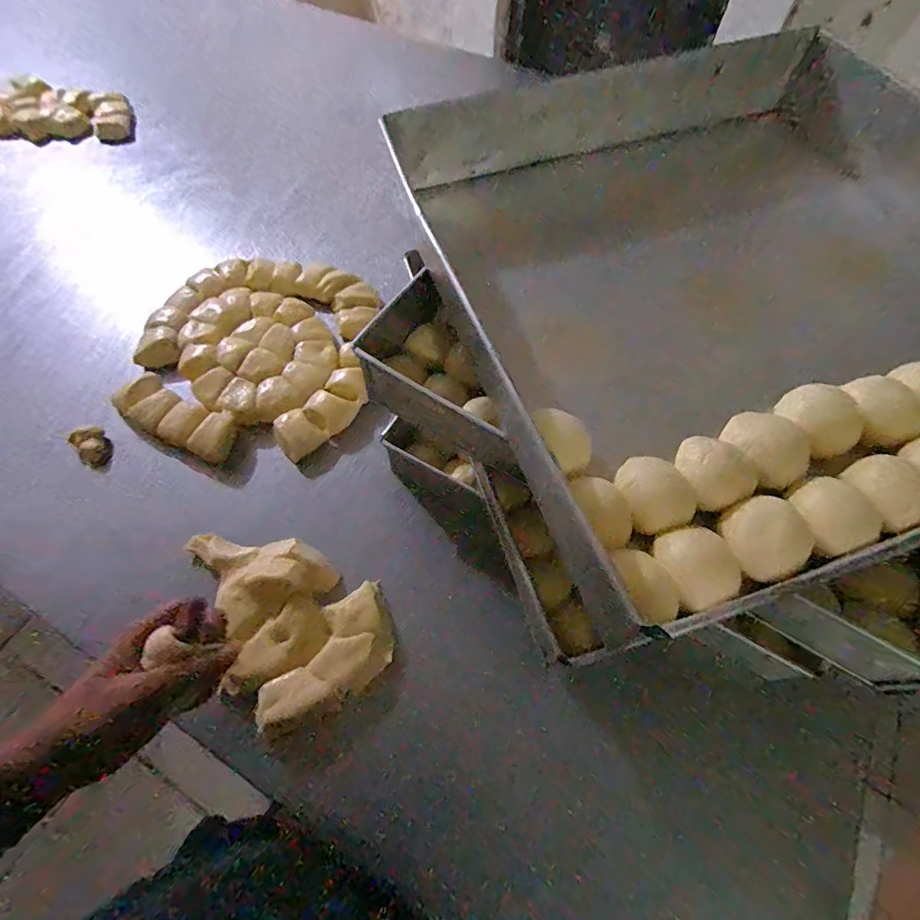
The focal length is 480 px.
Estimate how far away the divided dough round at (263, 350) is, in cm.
57.4
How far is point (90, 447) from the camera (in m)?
0.50
